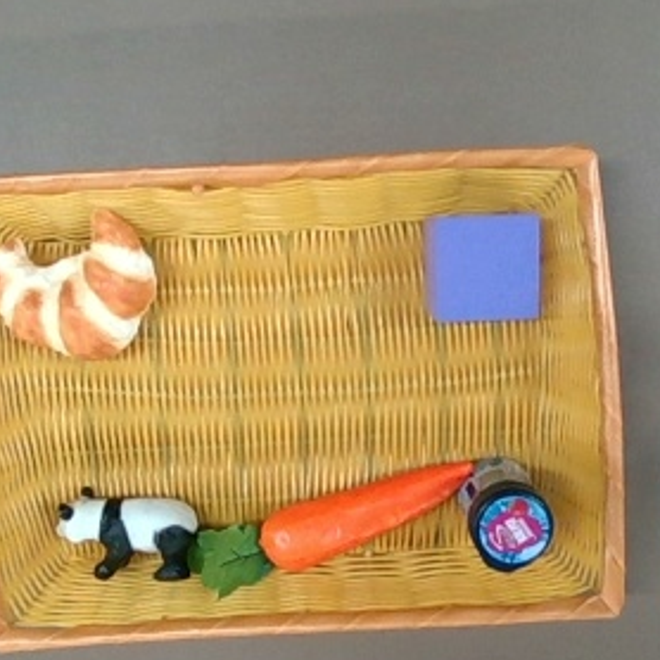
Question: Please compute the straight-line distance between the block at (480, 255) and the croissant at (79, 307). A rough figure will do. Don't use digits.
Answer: Nine inches.

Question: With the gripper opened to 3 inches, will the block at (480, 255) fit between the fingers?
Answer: Yes.

